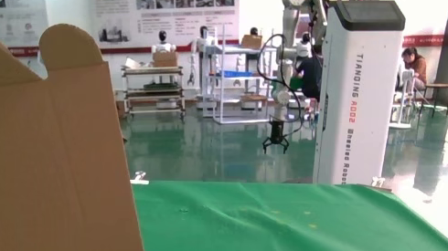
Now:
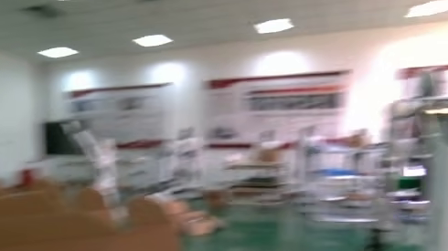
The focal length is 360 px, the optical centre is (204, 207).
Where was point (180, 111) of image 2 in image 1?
[56, 10]
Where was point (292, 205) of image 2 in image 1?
[189, 112]
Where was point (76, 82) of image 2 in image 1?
out of view
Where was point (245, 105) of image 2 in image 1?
[133, 2]
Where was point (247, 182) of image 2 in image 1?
[141, 90]
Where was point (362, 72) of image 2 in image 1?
out of view
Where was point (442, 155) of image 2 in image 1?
[332, 42]
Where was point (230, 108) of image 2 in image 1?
[115, 5]
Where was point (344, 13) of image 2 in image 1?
out of view
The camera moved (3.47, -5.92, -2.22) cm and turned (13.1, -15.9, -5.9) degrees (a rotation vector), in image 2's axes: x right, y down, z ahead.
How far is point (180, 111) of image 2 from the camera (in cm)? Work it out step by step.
In image 1: (56, 10)
Lens distortion: small
Without the rotation = (56, 10) rotated by (-13.1, 15.9, 5.9) degrees = (185, 108)
Shift in x = 185 - 180 = 5 px, too small to triangulate
Depth ≈ 405.7 cm
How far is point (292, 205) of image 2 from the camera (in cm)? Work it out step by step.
In image 1: (189, 112)
Lens distortion: small
Without the rotation = (189, 112) rotated by (-13.1, 15.9, 5.9) degrees = (295, 199)
Shift in y = 199 - 205 = -6 px, too small to triangulate
Depth ≈ 329.2 cm
